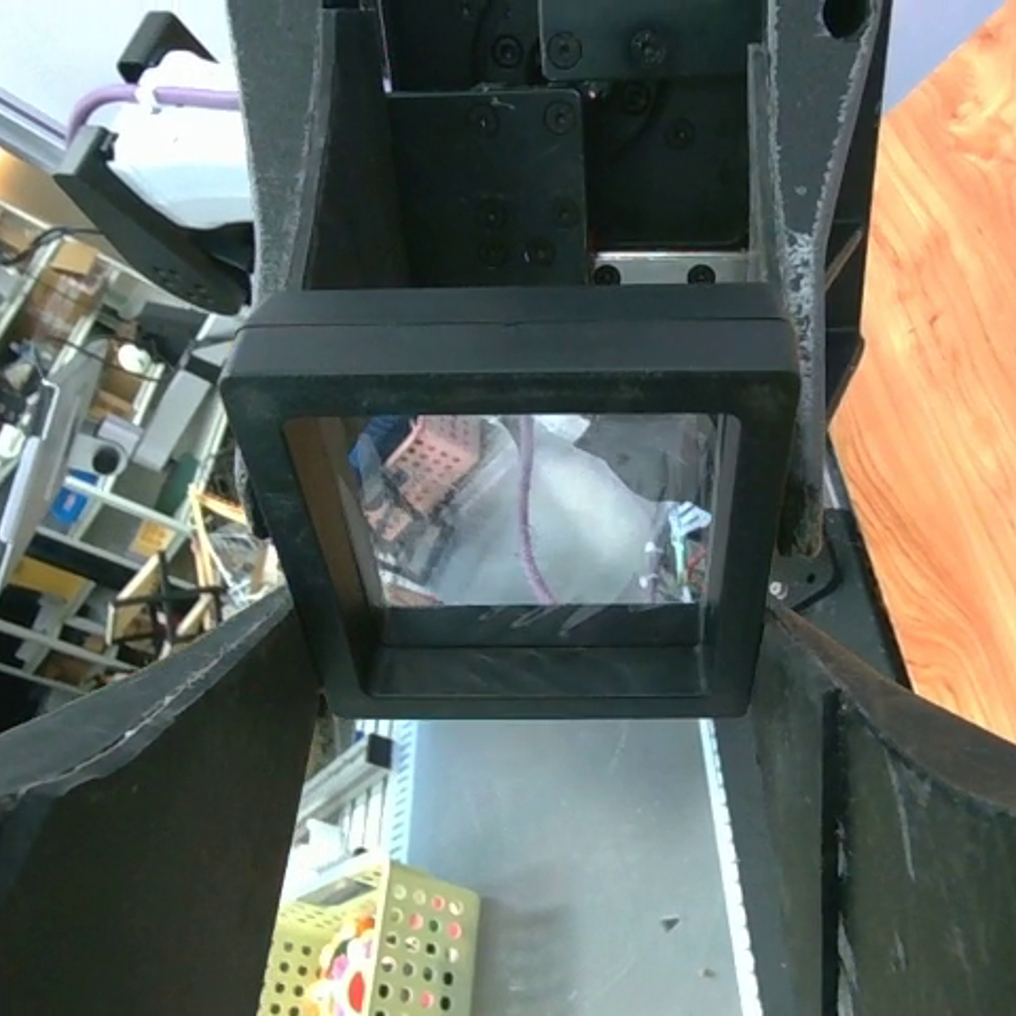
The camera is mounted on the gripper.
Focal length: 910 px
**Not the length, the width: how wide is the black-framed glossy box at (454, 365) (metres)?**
about 0.067 metres

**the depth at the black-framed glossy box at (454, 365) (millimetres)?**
about 103 millimetres

